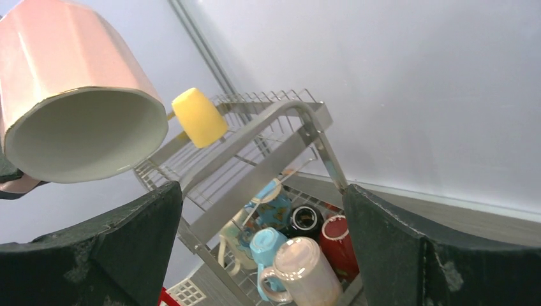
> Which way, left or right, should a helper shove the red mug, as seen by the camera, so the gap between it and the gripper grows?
right
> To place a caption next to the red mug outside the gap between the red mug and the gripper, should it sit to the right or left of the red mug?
right
